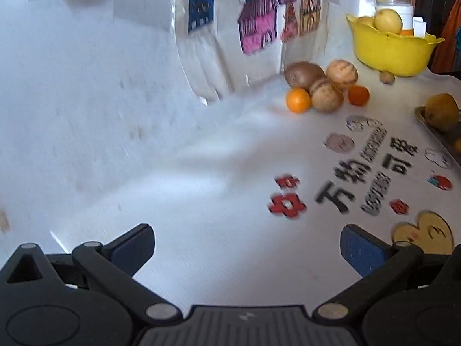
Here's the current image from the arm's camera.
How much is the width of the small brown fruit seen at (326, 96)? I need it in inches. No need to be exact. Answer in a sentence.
From the image, the width of the small brown fruit seen at (326, 96) is estimated at 2 inches.
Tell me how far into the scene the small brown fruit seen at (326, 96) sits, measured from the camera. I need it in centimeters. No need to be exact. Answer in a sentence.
The z-distance from the camera to the small brown fruit seen at (326, 96) is 36 centimeters.
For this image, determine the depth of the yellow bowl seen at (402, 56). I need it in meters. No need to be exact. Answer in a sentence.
The estimated depth of the yellow bowl seen at (402, 56) from the camera is 0.48 meters.
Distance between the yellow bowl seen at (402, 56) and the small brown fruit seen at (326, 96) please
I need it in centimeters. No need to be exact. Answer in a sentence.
distance from the yellow bowl seen at (402, 56) to the small brown fruit seen at (326, 96) is roughly 26 centimeters
